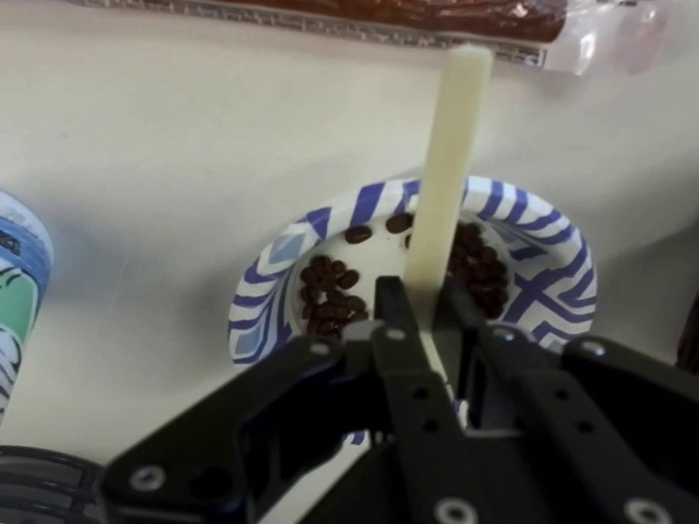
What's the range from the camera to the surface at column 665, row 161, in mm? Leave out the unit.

223

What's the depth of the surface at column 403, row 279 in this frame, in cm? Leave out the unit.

16.3

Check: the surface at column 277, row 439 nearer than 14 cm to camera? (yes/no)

yes

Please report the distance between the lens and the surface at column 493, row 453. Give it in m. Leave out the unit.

0.092

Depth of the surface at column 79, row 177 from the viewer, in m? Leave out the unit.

0.198

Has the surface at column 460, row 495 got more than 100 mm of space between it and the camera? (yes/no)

no

